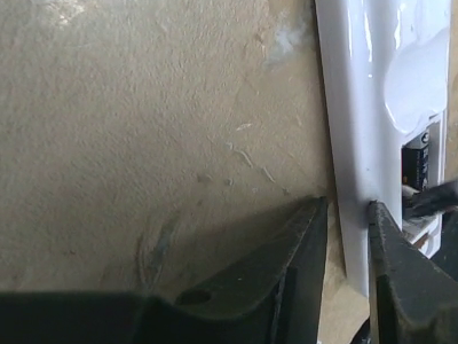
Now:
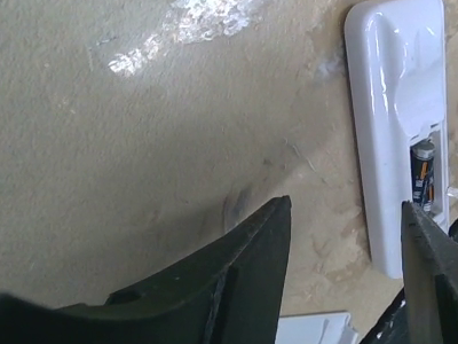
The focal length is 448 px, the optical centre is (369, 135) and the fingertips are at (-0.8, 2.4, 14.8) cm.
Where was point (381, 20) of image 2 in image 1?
out of view
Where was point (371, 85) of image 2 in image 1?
[352, 64]
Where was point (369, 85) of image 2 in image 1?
[349, 64]
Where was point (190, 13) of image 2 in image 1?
out of view
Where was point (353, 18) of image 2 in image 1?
out of view
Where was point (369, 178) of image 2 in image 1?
[346, 183]
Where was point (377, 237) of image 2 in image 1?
[354, 251]
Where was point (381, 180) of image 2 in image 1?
[363, 187]
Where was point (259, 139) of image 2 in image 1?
[188, 148]
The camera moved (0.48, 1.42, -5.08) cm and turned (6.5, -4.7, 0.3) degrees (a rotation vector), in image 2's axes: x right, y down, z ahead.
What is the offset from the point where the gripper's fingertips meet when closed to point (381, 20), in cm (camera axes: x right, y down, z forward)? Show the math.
Same point in image 1: out of view, so can't triangulate
Depth by eye ≈ 16.3 cm
Right of the camera = (x − centre x) × depth / focal length = (381 − 369) × 16.3 / 448 = 0.4 cm
Down from the camera = (y − centre y) × depth / focal length = (20 − 135) × 16.3 / 448 = -4.2 cm
Offset = (right, down, depth) − fingertips = (0.4, -4.2, 16.3) − (-0.8, 2.4, 14.8) = (1.2, -6.6, 1.5) cm
Would the fingertips close on that exact spot? no
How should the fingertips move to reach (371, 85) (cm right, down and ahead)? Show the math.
Same point in image 1: (352, 64)
Lens distortion: small
Without the rotation = (352, 64) rotated by (-6.5, 4.7, -0.3) degrees = (389, 115)
Shift in y = 115 − 85 = 30 px
Pixels from centre = 115 − 135 = -20 px
Depth = (focal length × move down − pixels from centre × move ahead) / shift = (448 × 1.42 − (-20) × (-5.08)) / 30 = (636.16 − 101.6) / 30 = 534.56 / 30 = 17.8 cm
Right of the camera = (x − centre x) × depth / focal length = (371 − 369) × 17.8 / 448 = 0.1 cm
Down from the camera = (y − centre y) × depth / focal length = (85 − 135) × 17.8 / 448 = -2.0 cm
Offset = (right, down, depth) − fingertips = (0.1, -2.0, 17.8) − (-0.8, 2.4, 14.8) = (0.9, -4.4, 3.0) cm
Would the fingertips close on that exact spot? no
